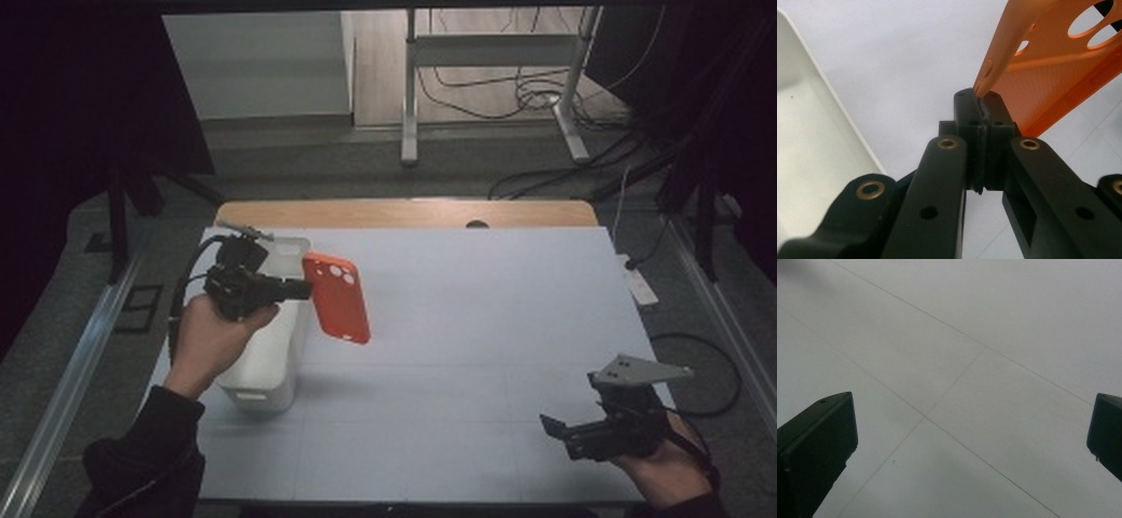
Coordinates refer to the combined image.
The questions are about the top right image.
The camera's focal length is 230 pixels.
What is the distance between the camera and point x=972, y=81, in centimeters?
Looks like 32.8 cm.
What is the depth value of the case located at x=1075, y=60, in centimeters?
The camera is 12.4 cm from the case located at x=1075, y=60.
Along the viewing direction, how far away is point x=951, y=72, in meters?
Estimated at 0.323 m.
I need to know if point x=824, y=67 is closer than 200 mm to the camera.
No.
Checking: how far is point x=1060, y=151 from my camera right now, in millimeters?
That's 330 mm.
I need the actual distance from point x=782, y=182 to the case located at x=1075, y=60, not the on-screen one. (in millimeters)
I'd say 258 mm.
